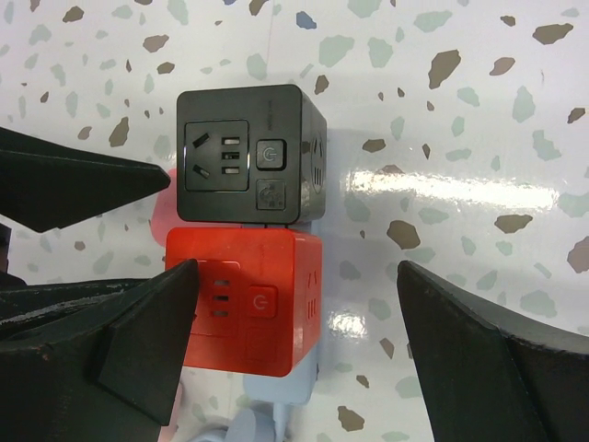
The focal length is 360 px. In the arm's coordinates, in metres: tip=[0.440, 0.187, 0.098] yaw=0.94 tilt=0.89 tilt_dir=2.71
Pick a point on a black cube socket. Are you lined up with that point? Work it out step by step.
Black cube socket: at (248, 152)
Going straight down, the gripper lands at: (298, 270)
Offset right in the picture ≈ -0.022 m
Offset up in the picture ≈ 0.050 m
Picture right, in the arm's axes = (cos(yaw), sin(yaw)) = (cos(0.94), sin(0.94)) = (0.590, 0.808)
Picture up, in the arm's axes = (-sin(yaw), cos(yaw)) = (-0.808, 0.590)
Move = offset right × picture right + offset up × picture up = -0.022 × (0.590, 0.808) + 0.050 × (-0.808, 0.590) = (-0.053, 0.012) m
Target = tip + move = (0.440, 0.187) + (-0.053, 0.012) = (0.387, 0.199) m
Length of the move = √((-0.053)² + 0.012²) = 0.054 m
Lined up (within 0.02 m)? 0.054 ≥ 0.02, so no
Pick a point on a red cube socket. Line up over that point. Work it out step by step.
Red cube socket: at (244, 313)
Going straight down, the gripper lands at: (298, 270)
Offset right in the picture ≈ -0.021 m
Offset up in the picture ≈ -0.018 m
Picture right, in the arm's axes = (cos(yaw), sin(yaw)) = (cos(0.94), sin(0.94)) = (0.590, 0.808)
Picture up, in the arm's axes = (-sin(yaw), cos(yaw)) = (-0.808, 0.590)
Move = offset right × picture right + offset up × picture up = -0.021 × (0.590, 0.808) + (-0.018) × (-0.808, 0.590) = (0.002, -0.028) m
Target = tip + move = (0.440, 0.187) + (0.002, -0.028) = (0.442, 0.159) m
Length of the move = √(0.002² + (-0.028)²) = 0.028 m
Already lined up (within 0.02 m)? 0.028 ≥ 0.02, so no
